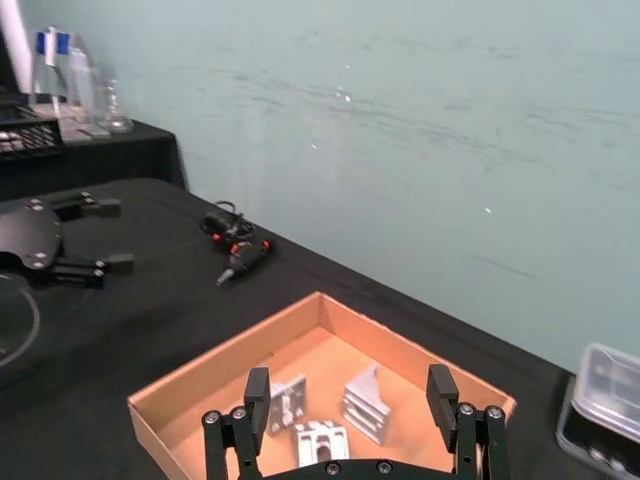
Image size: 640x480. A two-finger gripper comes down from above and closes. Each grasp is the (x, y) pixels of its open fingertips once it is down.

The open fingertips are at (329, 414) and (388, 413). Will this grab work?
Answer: Yes

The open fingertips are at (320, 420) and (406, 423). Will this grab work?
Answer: Yes

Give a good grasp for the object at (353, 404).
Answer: [[344, 445], [384, 376]]

